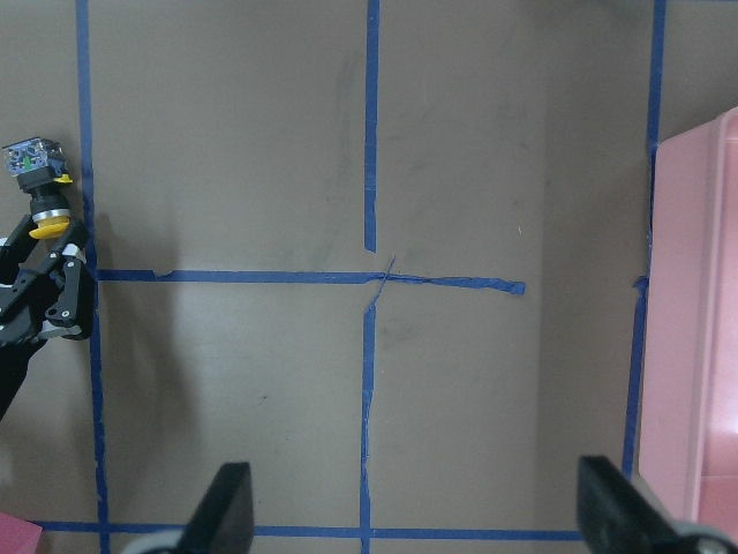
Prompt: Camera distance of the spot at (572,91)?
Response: Somewhere near 44.4 centimeters.

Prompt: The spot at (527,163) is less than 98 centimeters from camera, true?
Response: yep

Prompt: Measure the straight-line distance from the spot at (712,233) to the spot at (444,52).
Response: My estimate is 24.4 centimeters.

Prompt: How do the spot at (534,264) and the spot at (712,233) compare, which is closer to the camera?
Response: the spot at (712,233)

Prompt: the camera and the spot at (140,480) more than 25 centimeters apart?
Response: yep

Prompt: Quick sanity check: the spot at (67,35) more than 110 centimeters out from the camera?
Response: nope

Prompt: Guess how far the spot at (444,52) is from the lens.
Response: Maybe 44.1 centimeters.

